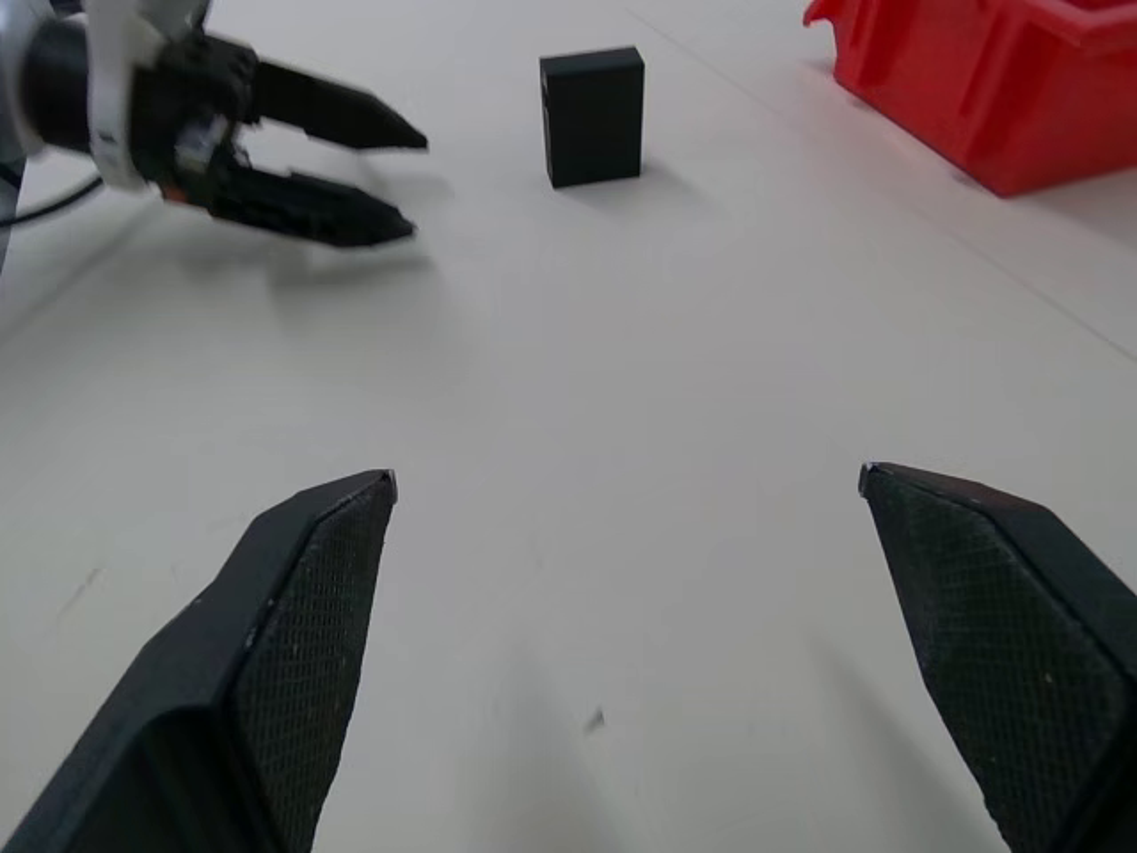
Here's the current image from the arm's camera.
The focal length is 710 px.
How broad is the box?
Approximately 1.8 in
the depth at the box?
Approximately 12.4 in
